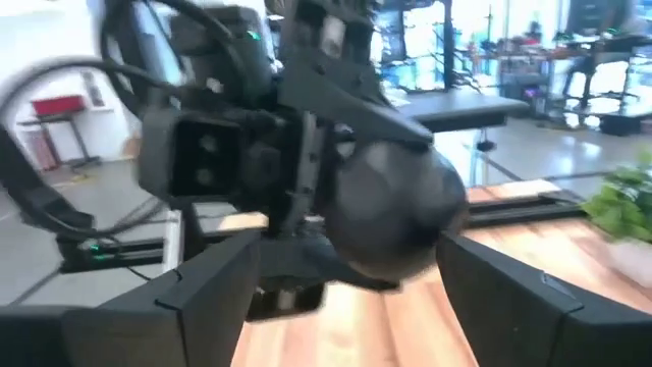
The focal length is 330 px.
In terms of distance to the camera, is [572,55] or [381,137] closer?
[381,137]

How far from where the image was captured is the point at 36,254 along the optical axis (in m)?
2.53

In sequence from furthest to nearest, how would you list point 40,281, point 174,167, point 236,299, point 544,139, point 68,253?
point 544,139, point 40,281, point 68,253, point 174,167, point 236,299

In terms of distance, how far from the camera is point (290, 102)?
0.17 metres

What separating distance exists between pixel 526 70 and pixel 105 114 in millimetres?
6030

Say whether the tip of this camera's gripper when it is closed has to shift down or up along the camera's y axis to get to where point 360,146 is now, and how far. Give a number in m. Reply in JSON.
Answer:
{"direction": "up", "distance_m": 0.036}

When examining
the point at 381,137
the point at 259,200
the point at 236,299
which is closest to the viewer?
the point at 236,299

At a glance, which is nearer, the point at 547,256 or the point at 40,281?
the point at 547,256

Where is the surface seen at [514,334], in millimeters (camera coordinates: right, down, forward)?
(41, 32, 70)

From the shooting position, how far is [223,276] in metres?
0.08

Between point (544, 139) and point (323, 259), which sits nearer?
point (323, 259)

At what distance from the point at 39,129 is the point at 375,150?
6.22m

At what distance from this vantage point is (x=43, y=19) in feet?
13.23

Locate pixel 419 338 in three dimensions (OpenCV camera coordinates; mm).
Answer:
(117, 186, 402)

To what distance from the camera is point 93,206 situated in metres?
3.63

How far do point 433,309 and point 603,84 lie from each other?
4.99m

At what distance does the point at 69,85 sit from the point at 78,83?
121 mm

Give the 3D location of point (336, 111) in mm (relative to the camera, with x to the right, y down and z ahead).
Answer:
(6, -35, 157)

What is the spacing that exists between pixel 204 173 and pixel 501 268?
148mm

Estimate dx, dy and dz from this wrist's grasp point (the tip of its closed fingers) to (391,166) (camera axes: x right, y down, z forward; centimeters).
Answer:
(1.6, -2.6, 1.8)

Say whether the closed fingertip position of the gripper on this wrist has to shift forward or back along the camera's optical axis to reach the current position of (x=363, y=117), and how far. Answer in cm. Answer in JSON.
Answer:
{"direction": "forward", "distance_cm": 3.9}

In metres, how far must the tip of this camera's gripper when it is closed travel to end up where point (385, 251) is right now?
0.02

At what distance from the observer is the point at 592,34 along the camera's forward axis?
3.68m

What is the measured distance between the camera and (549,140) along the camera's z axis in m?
3.72

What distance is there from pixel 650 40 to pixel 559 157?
5.903ft

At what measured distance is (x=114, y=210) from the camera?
3.42 m

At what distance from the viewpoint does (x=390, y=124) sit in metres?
0.14
